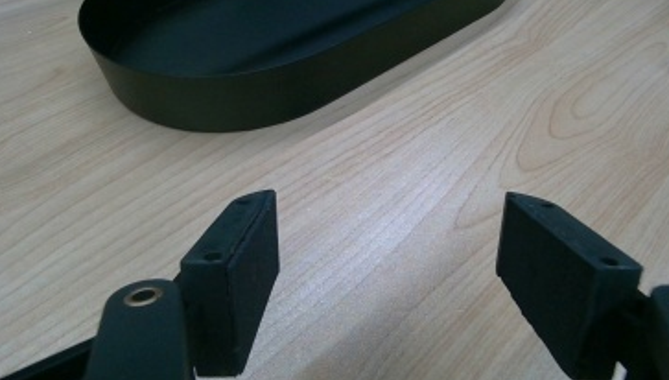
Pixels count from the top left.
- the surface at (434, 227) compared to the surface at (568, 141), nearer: The surface at (434, 227)
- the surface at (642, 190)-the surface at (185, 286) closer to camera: The surface at (185, 286)
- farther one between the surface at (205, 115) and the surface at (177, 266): The surface at (205, 115)
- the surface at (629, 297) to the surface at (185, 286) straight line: 75 mm
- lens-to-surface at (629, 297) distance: 63 mm
